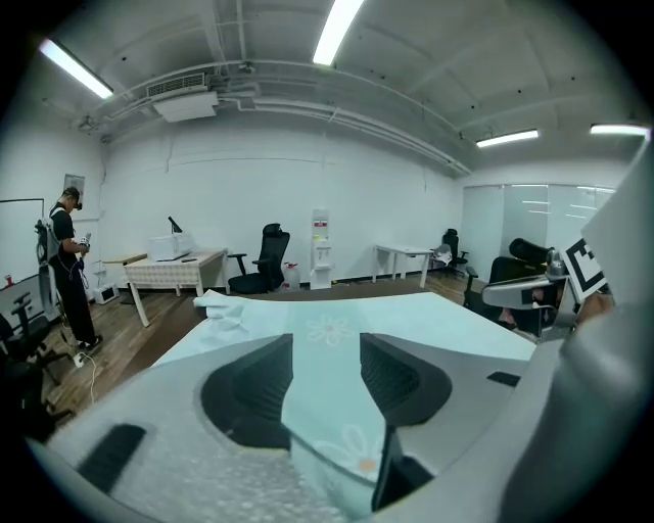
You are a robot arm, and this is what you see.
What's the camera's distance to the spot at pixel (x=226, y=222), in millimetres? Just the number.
2080
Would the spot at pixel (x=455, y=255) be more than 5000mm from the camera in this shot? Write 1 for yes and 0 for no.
0
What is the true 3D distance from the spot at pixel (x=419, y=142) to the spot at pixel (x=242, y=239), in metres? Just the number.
3.489
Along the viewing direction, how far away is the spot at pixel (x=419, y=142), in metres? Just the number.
2.158
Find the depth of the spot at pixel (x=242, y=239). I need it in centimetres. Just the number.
220.4
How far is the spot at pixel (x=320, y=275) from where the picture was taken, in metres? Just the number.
2.477
